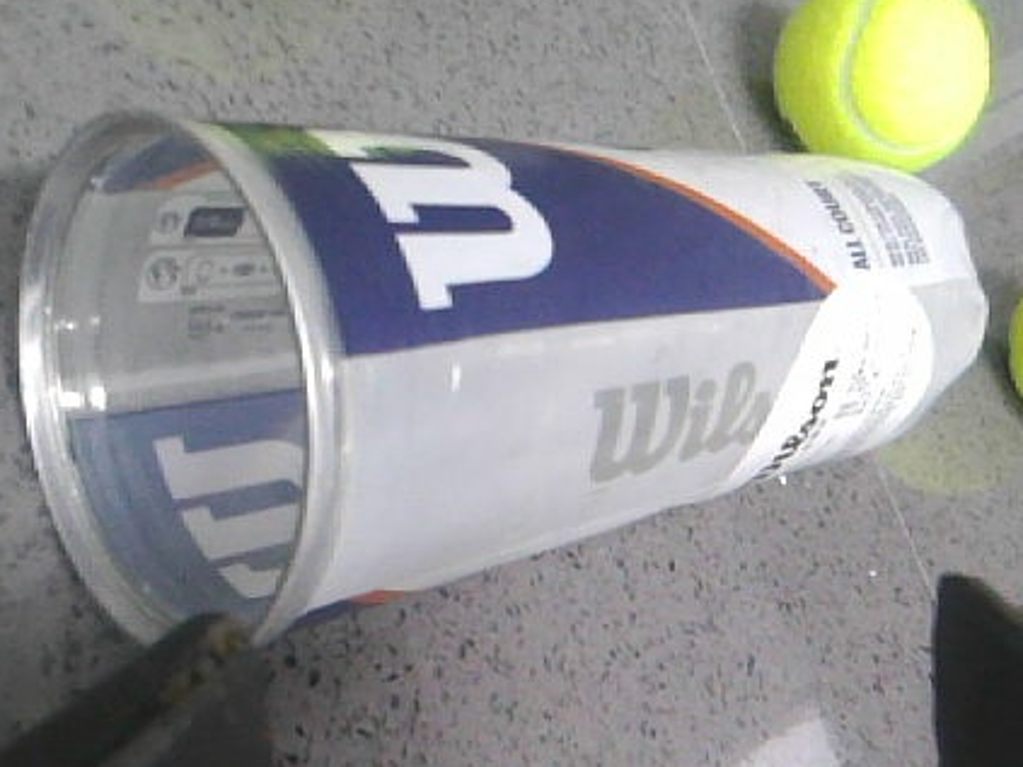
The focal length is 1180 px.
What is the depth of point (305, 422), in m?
0.136
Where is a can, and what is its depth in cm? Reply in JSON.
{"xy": [342, 366], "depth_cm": 13.9}
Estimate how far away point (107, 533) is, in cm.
18.7
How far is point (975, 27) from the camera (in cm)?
36.2
